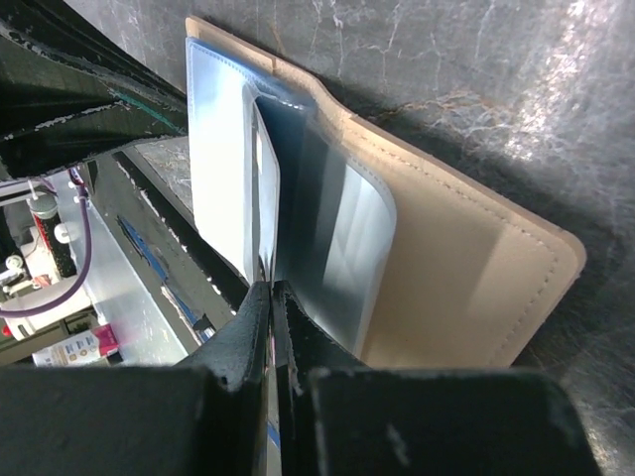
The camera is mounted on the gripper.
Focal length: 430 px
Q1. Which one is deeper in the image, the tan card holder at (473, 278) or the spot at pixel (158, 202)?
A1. the spot at pixel (158, 202)

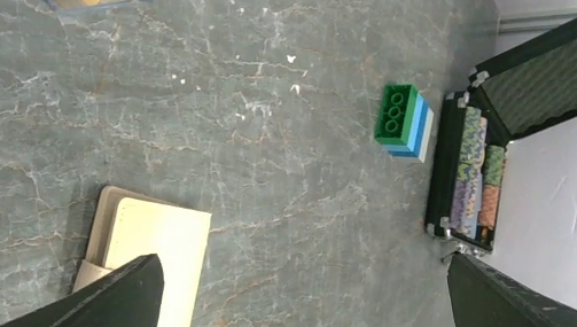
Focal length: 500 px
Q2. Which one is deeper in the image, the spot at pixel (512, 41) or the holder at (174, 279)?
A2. the spot at pixel (512, 41)

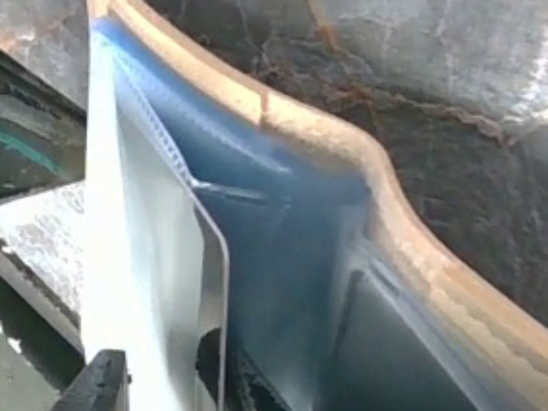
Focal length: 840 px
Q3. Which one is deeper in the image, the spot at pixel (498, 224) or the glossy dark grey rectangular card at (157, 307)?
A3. the glossy dark grey rectangular card at (157, 307)

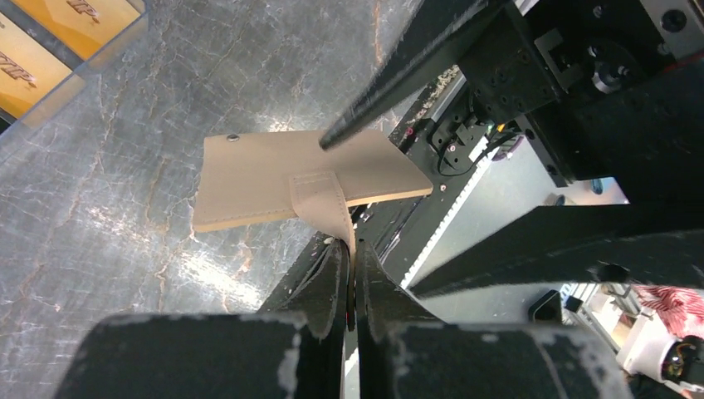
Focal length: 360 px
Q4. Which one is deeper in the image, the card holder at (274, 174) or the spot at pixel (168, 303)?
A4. the spot at pixel (168, 303)

